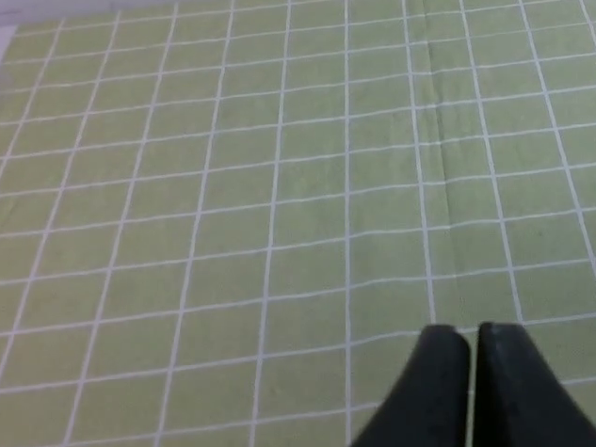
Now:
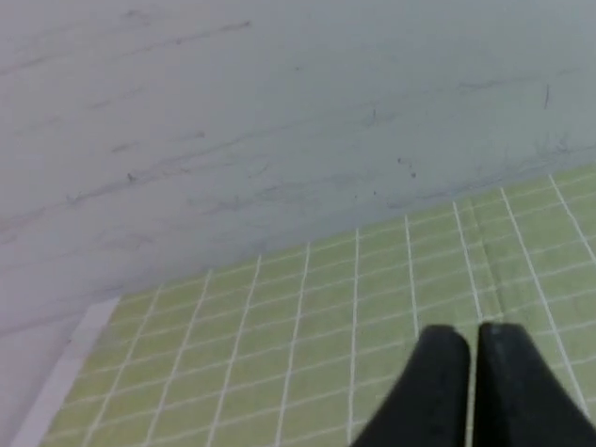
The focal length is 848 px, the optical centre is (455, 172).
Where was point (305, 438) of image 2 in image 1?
[220, 256]
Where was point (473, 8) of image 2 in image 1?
out of view
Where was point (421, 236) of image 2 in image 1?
[360, 17]
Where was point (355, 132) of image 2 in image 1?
out of view
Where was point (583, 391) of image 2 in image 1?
[512, 256]
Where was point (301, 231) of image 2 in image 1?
out of view
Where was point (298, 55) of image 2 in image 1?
out of view
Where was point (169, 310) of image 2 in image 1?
[71, 57]
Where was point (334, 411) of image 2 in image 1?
[253, 229]
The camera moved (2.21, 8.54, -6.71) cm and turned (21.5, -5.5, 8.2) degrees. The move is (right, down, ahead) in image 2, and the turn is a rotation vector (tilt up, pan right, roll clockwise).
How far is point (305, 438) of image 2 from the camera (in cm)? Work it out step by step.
Match in image 1: (220, 256)
Lens distortion: small
With the camera's turn undone = (220, 256) rotated by (-21.5, 5.5, -8.2) degrees = (323, 632)
Shift in y = 632 - 438 = 194 px
Pixels from centre = 632 - 172 = 460 px
Depth = (focal length * move down - pixels from centre * move ahead) / shift = (848 * 8.54 - 460 * (-6.71)) / 194 = (7241.92 - (-3086.6)) / 194 = 10328.52 / 194 = 53.2 cm
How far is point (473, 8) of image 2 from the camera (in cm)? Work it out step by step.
Match in image 1: out of view, so can't triangulate
Estimated depth ≈ 76.1 cm
